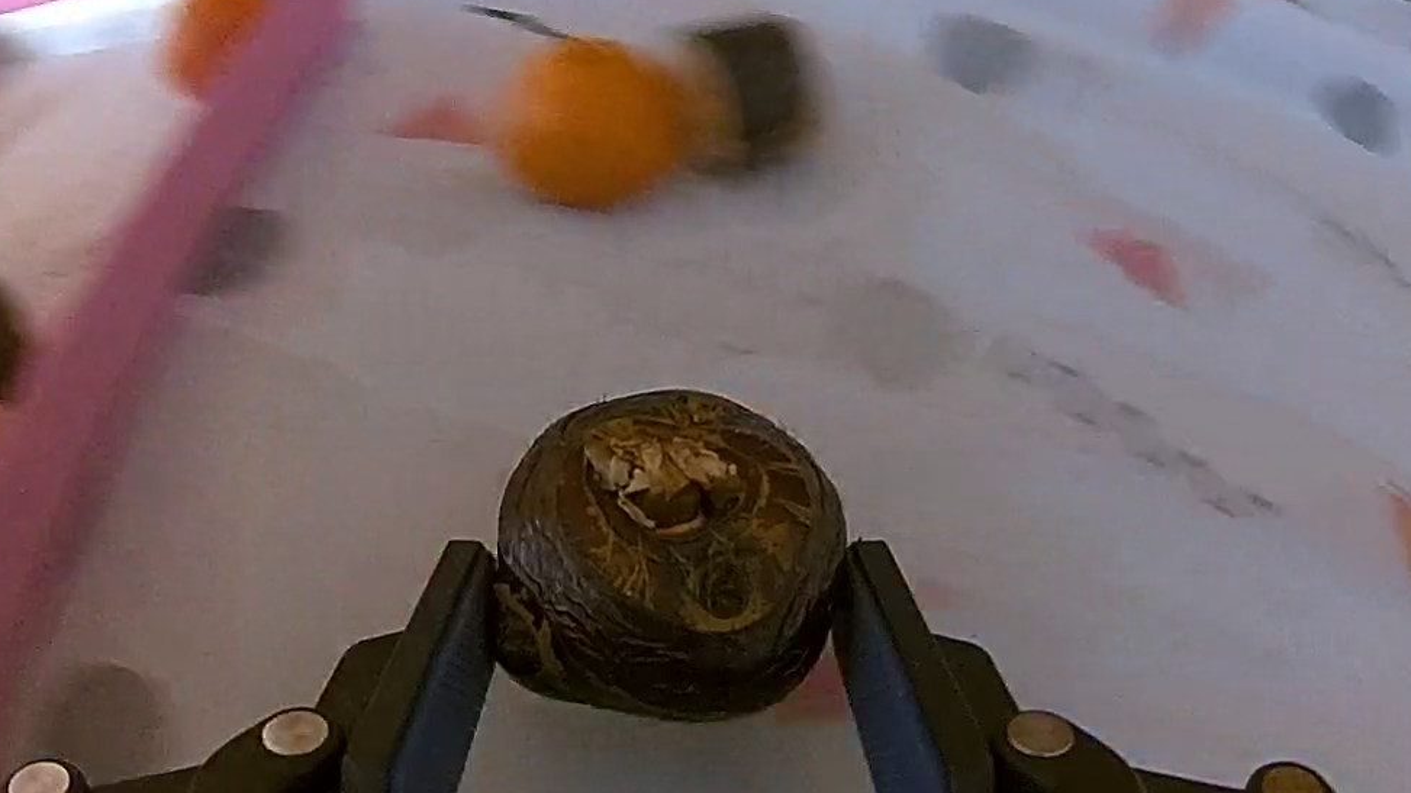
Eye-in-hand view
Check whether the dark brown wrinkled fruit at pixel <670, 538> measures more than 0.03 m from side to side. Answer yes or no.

Yes.

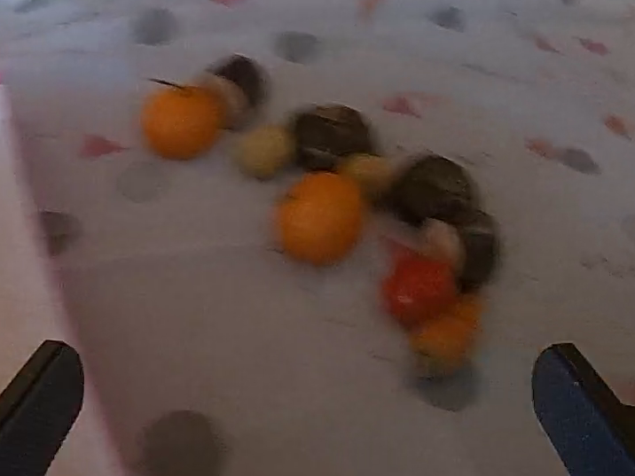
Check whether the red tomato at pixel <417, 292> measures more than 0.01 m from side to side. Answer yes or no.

Yes.

